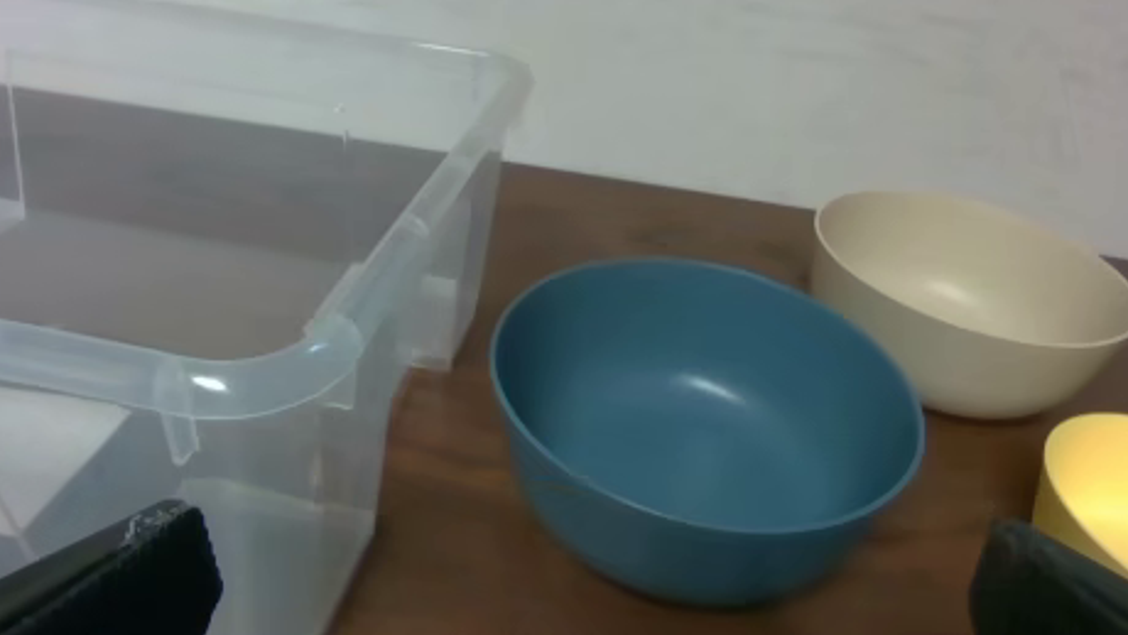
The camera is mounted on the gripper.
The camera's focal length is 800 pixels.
Horizontal direction for moving the blue-grey bowl near column 717, row 432 to the beige bowl near column 999, row 312? (left/right)
A. right
B. left
Answer:
A
Is the width of the blue-grey bowl near column 717, row 432 smaller than 0.4 m?
A. No
B. Yes
Answer:
B
If the robot picked up the blue-grey bowl near column 717, row 432 and carried it over to the beige bowl near column 999, row 312, would it move up or down in the image?
A. down
B. up
Answer:
B
